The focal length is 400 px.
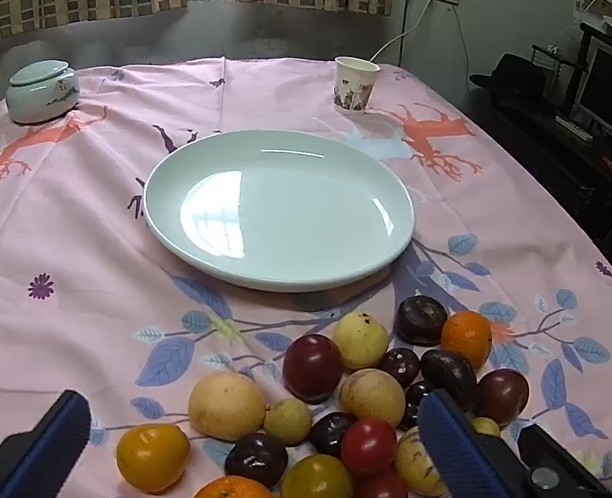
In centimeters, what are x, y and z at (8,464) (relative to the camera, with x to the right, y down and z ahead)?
(-6.3, 4.6, 5.9)

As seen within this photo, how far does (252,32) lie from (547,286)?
1163mm

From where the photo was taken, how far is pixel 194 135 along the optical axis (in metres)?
0.506

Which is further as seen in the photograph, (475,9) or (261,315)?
(475,9)

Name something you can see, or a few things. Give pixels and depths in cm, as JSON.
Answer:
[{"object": "plate", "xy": [187, 177], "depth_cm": 40.7}, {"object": "tablecloth", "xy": [44, 229], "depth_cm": 34.4}, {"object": "tomato", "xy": [369, 446], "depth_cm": 18.8}, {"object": "paper cup", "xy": [356, 85], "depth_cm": 59.0}, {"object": "lidded jar", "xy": [42, 91], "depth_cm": 51.5}, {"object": "plum", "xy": [313, 368], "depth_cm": 23.8}]

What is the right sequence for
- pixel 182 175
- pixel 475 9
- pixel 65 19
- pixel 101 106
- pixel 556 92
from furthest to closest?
1. pixel 556 92
2. pixel 475 9
3. pixel 65 19
4. pixel 101 106
5. pixel 182 175

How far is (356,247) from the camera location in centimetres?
36.6

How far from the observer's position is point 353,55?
1266 mm

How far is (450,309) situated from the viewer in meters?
0.328

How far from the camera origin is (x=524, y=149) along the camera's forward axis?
45.18 inches

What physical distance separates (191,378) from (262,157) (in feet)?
0.935

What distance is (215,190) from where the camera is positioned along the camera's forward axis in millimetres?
407

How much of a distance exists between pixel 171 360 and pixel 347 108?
1.637 ft

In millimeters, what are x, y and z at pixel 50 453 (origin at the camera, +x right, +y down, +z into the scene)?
(-60, 48, 72)

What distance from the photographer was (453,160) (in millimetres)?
537

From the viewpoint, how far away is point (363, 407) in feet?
0.715

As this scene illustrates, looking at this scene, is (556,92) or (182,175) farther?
(556,92)

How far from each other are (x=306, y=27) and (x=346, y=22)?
5.39 inches
